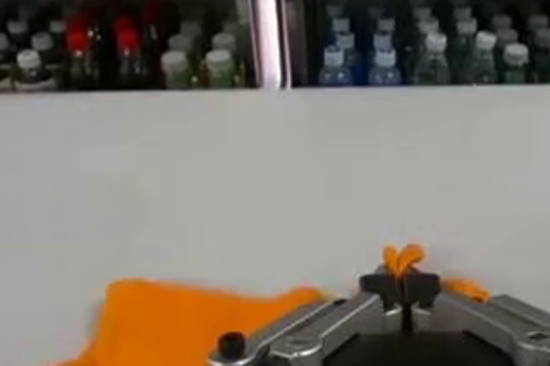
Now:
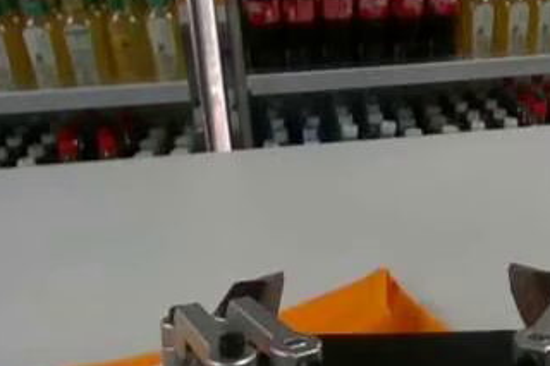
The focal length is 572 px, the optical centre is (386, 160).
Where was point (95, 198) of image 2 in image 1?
[61, 173]
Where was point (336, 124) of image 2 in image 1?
[416, 31]
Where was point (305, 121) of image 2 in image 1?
[376, 24]
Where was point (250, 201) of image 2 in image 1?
[341, 205]
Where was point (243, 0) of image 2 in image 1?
out of view
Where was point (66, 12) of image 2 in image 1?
out of view
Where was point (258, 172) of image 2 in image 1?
[351, 138]
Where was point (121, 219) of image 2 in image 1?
[101, 228]
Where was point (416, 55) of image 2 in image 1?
out of view
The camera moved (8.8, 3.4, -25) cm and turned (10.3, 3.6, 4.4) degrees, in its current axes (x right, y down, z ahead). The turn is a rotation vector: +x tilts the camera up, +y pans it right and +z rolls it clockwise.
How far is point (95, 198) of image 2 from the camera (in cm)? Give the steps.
Same point in image 1: (61, 173)
Lens distortion: small
With the camera's turn undone = (61, 173) rotated by (-10.3, -3.6, -4.4) degrees = (9, 308)
Disparity in y = 308 - 198 = 110 px
Pixels from centre = 308 - 160 = 148 px
Depth = (focal length * move down - pixels from centre * move ahead) / disparity = (572 * 3.4 - 148 * (-25)) / 110 = (1944.8 - (-3700)) / 110 = 5644.8 / 110 = 51.3 cm
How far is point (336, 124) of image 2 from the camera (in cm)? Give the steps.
Same point in image 1: (416, 31)
Lens distortion: small
With the camera's turn undone = (416, 31) rotated by (-10.3, -3.6, -4.4) degrees = (374, 135)
Disparity in x = 374 - 336 = 38 px
Pixels from centre = 374 - 386 = -12 px
Depth = (focal length * move right - pixels from centre * move ahead) / disparity = (572 * 8.8 - (-12) * (-25)) / 38 = (5033.6 - 300) / 38 = 4733.6 / 38 = 124.6 cm
